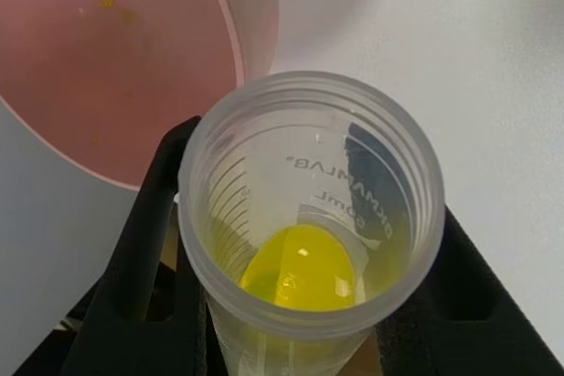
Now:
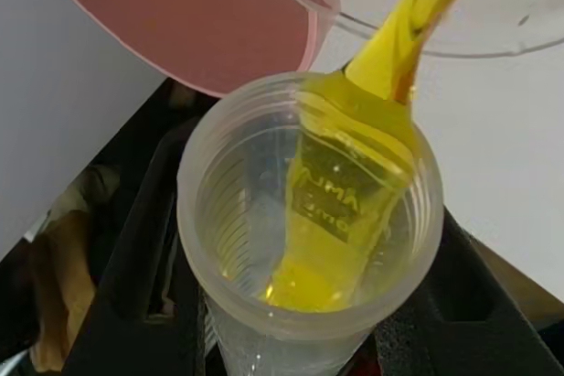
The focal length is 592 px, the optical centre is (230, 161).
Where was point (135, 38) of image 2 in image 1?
[82, 153]
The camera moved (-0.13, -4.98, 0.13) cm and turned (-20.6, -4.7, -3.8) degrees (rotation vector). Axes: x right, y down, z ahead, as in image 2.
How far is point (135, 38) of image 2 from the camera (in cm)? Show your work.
In image 1: (82, 153)
Lens distortion: small
Without the rotation = (82, 153) rotated by (20.6, 4.7, 3.8) degrees = (132, -78)
Parallax in y = -78 - 38 = -116 px
Pixels from centre = -78 - 161 = -239 px
Depth = (focal length * move down - pixels from centre * move ahead) / parallax = (592 * (-4.98) - (-239) * 0.13) / (-116) = (-2948.16 - (-31.07)) / (-116) = -2917.09 / (-116) = 25.1 cm
